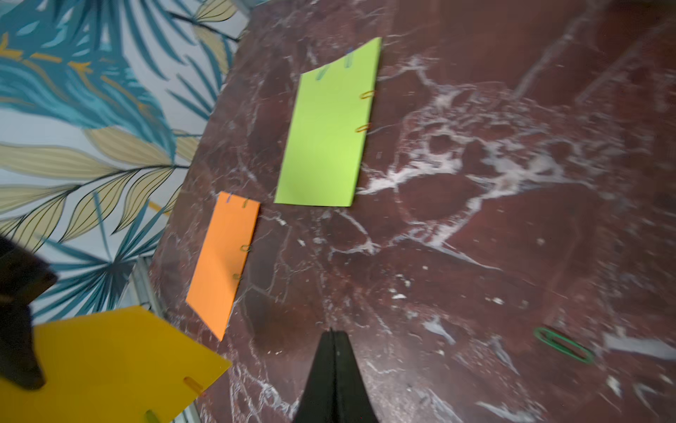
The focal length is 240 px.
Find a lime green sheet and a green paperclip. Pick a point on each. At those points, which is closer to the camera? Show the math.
Lime green sheet: at (325, 144), depth ≈ 33.1 cm
Green paperclip: at (543, 333), depth ≈ 16.3 cm
Compare the depths: 16.3 < 33.1
Closer: green paperclip
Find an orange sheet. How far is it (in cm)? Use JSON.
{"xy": [217, 276], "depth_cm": 41.6}
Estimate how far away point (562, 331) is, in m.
0.158
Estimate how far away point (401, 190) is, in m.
0.250
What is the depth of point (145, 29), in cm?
54.6
